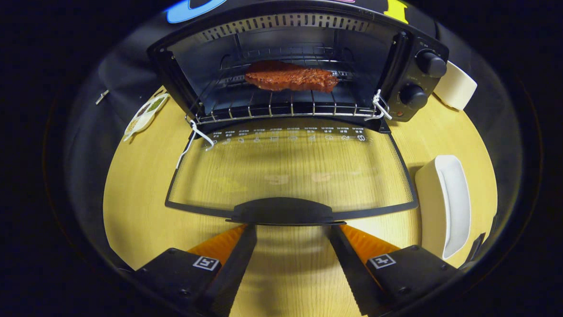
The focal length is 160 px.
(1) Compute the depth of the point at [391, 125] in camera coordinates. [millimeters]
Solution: Close to 196mm.
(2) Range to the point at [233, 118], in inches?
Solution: That's 7.2in.
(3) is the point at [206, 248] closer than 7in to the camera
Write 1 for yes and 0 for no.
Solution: 1
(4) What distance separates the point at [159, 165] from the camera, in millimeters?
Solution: Estimated at 203mm.
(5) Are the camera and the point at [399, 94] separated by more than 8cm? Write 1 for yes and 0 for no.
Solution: 1
